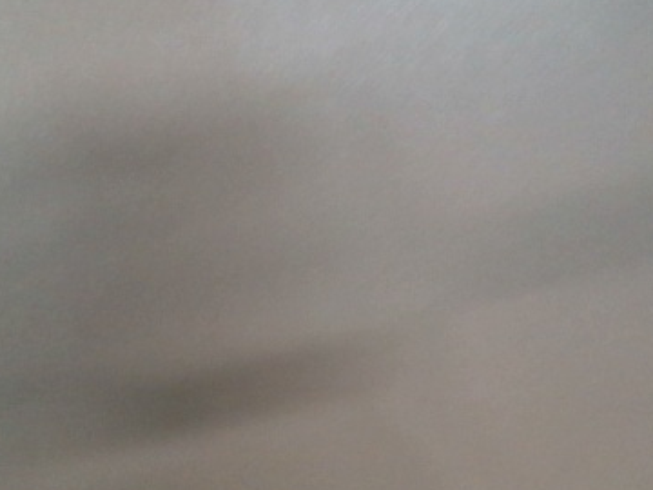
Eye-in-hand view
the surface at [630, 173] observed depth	0.293 m.
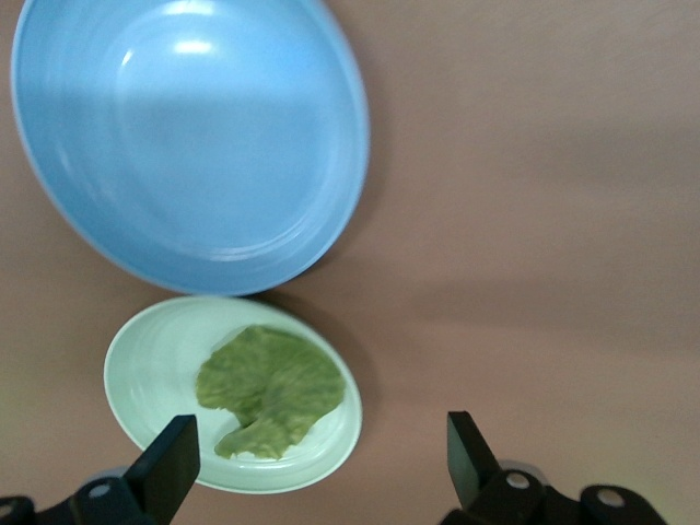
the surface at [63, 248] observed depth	0.303 m.
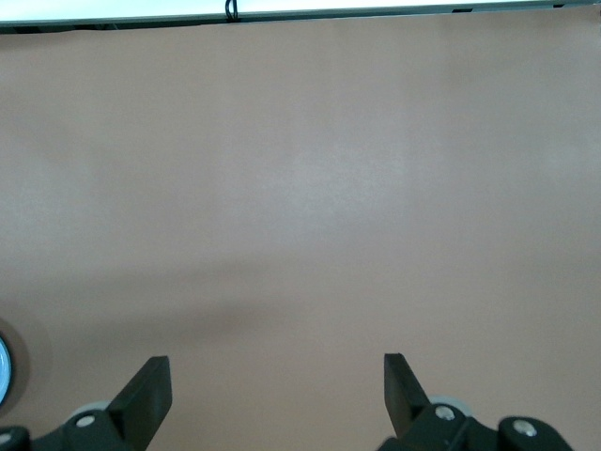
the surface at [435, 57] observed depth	0.652 m.
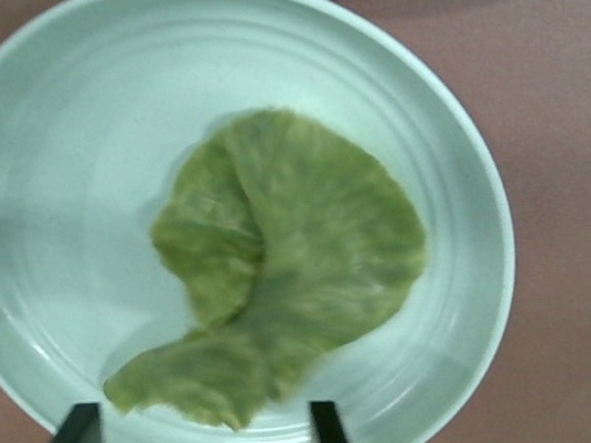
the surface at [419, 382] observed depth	0.221 m.
